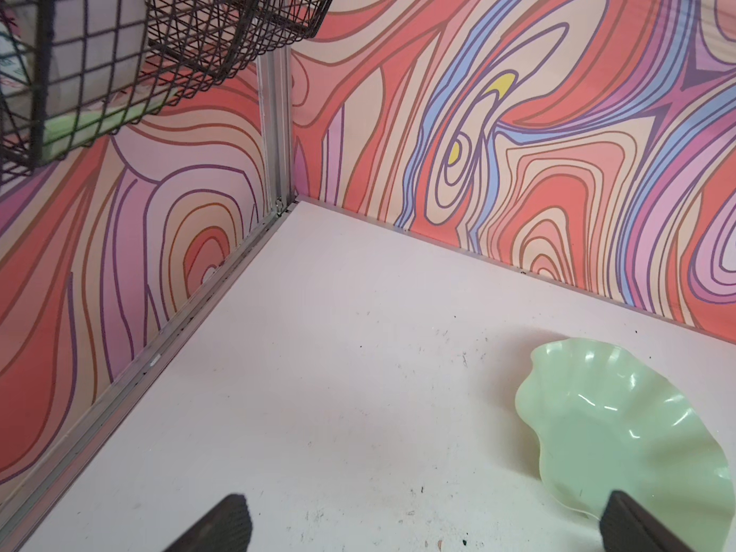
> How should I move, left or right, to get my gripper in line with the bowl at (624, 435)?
right
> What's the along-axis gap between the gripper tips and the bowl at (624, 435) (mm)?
264mm
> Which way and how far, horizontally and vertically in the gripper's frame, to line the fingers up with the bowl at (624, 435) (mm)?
255mm to the right and 233mm down
